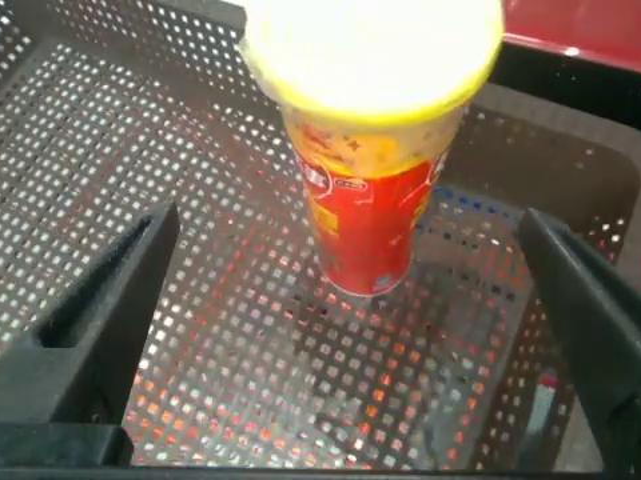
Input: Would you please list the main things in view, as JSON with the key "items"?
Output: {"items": ["red and yellow cup-shaped container with a lid", "grey perforated basket or tray", "two dark gripper fingers"]}
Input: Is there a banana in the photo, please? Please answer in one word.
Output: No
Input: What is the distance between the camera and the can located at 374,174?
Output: approx. 5.5 inches
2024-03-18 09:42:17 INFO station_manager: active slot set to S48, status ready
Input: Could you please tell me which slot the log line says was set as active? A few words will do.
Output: Slot S48
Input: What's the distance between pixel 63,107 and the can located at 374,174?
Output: approx. 13.7 inches
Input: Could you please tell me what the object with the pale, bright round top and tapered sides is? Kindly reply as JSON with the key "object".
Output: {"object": "cup-shaped container"}
